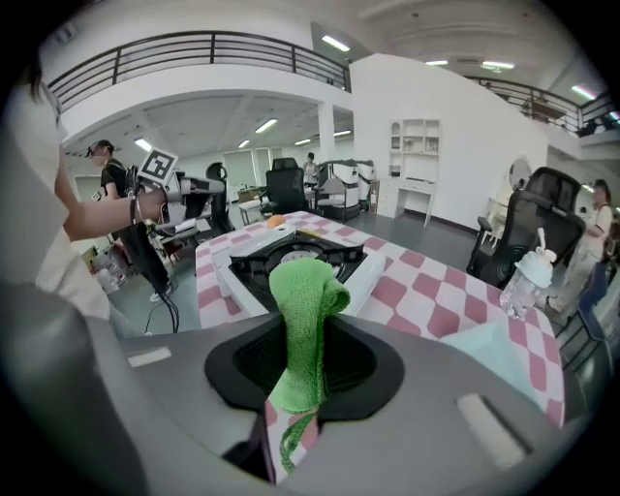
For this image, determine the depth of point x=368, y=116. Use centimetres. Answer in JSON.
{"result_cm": 250}
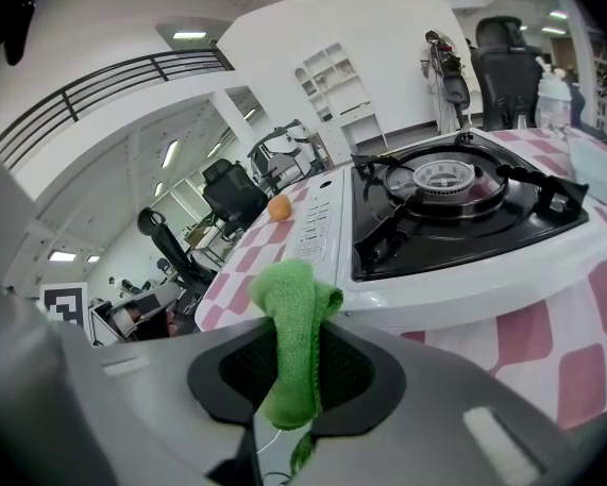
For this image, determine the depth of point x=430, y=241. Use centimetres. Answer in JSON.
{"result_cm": 10}
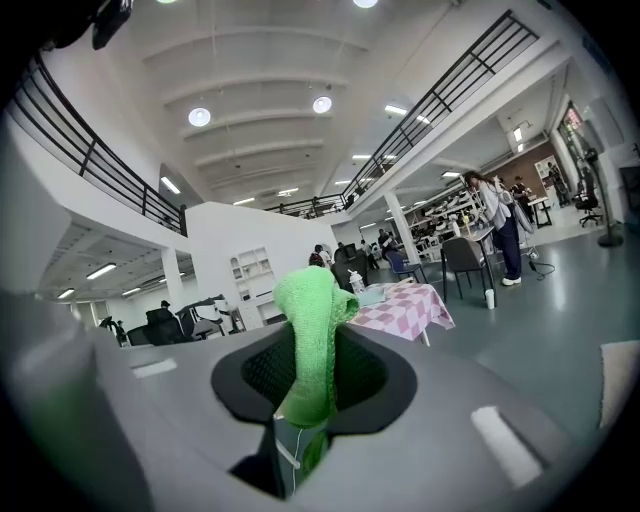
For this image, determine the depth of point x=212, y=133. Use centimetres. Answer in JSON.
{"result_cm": 373}
